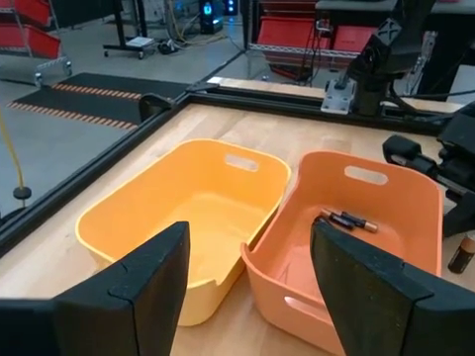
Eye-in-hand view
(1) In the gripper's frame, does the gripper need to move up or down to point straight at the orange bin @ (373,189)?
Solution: Down.
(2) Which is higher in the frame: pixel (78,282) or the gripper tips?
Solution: The gripper tips.
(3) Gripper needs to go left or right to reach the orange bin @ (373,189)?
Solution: Right.
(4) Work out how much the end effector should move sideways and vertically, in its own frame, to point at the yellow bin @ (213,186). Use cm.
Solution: 2.7 cm left, then 9.5 cm down.
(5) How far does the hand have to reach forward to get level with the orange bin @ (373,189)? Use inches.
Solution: Approximately 9.4 in.
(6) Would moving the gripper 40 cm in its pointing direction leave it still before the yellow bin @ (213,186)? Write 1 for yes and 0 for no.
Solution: 0
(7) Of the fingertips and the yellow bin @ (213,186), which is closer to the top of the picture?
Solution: The yellow bin @ (213,186).
